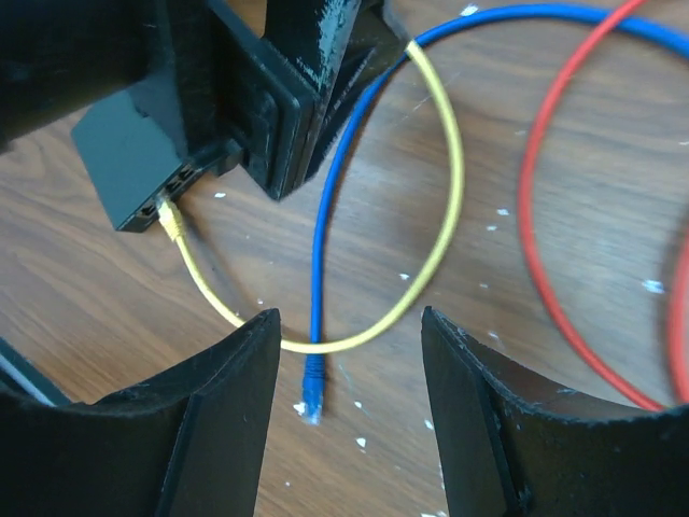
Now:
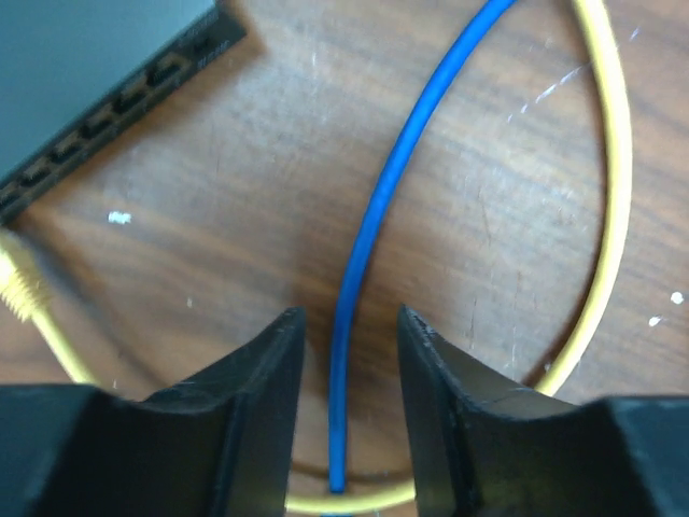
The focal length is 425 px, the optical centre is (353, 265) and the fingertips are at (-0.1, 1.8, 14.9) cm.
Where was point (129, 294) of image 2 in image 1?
[220, 235]
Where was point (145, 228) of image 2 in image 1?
[230, 199]
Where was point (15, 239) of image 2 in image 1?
[175, 206]
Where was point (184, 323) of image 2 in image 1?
[244, 249]
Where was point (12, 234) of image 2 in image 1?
[174, 204]
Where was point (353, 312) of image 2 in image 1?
[323, 236]
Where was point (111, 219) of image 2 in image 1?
[216, 196]
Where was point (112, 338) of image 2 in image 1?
[210, 260]
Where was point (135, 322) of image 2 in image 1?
[221, 249]
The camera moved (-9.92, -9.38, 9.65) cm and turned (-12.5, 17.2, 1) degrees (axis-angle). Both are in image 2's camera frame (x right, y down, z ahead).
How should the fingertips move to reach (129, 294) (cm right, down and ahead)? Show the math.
Match in image 1: (220, 235)
Lens distortion: small
Corrected for the turn = (220, 235) rotated by (12.5, -17.2, -1) degrees = (48, 129)
Disparity in y = 129 - 294 = -165 px
Pixels from centre = 129 - 265 = -136 px
Depth = (focal length * move down - pixels from centre * move ahead) / disparity = (425 * (-9.38) - (-136) * 9.65) / (-165) = (-3986.5 - (-1312.4)) / (-165) = -2674.1 / (-165) = 16.2 cm
Right of the camera = (x - centre x) * depth / focal length = (129 - 353) * 16.2 / 425 = -8.5 cm
Down from the camera = (y - centre y) * depth / focal length = (294 - 265) * 16.2 / 425 = 1.1 cm
Offset = (right, down, depth) - fingertips = (-8.5, 1.1, 16.2) - (-0.1, 1.8, 14.9) = (-8.4, -0.7, 1.3) cm
Would the fingertips close on that exact spot? no
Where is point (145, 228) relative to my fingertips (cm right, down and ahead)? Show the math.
Match in image 1: (230, 199)
Lens distortion: small
Corrected for the turn = (230, 199) rotated by (12.5, -17.2, -1) degrees = (56, 83)
Disparity in y = 83 - 228 = -145 px
Pixels from centre = 83 - 265 = -182 px
Depth = (focal length * move down - pixels from centre * move ahead) / disparity = (425 * (-9.38) - (-182) * 9.65) / (-145) = (-3986.5 - (-1756.3)) / (-145) = -2230.2 / (-145) = 15.4 cm
Right of the camera = (x - centre x) * depth / focal length = (145 - 353) * 15.4 / 425 = -7.5 cm
Down from the camera = (y - centre y) * depth / focal length = (228 - 265) * 15.4 / 425 = -1.3 cm
Offset = (right, down, depth) - fingertips = (-7.5, -1.3, 15.4) - (-0.1, 1.8, 14.9) = (-7.4, -3.1, 0.5) cm
Would the fingertips close on that exact spot? no
